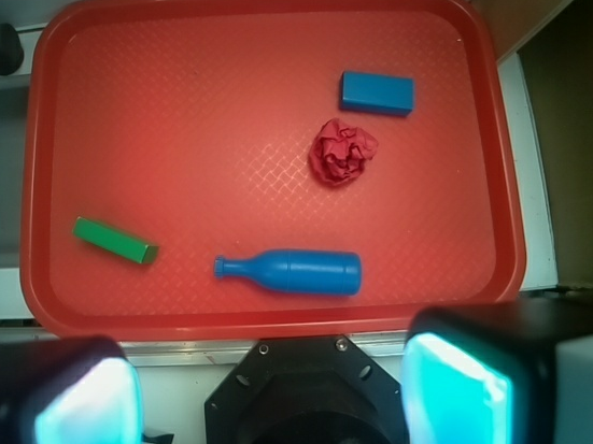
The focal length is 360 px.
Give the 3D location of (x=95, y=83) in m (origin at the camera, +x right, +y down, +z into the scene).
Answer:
(-0.179, -0.124, 0.298)

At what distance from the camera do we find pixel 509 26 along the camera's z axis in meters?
0.296

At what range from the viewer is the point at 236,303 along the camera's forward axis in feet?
0.956

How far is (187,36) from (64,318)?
26.6cm

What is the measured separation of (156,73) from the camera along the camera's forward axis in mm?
303

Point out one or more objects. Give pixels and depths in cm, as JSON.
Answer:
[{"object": "green block", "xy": [114, 240], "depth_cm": 27.2}]

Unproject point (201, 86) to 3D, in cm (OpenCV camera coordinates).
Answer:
(-8.3, -12.0, 30.6)

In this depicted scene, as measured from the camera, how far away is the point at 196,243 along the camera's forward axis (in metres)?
0.293

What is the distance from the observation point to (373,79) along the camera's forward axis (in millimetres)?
308

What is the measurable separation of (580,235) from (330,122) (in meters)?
0.233

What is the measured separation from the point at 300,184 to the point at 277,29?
0.477ft

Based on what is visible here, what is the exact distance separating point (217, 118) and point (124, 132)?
8.3 cm

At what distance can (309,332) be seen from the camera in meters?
0.280

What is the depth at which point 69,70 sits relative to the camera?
0.977 ft

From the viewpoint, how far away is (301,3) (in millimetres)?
315
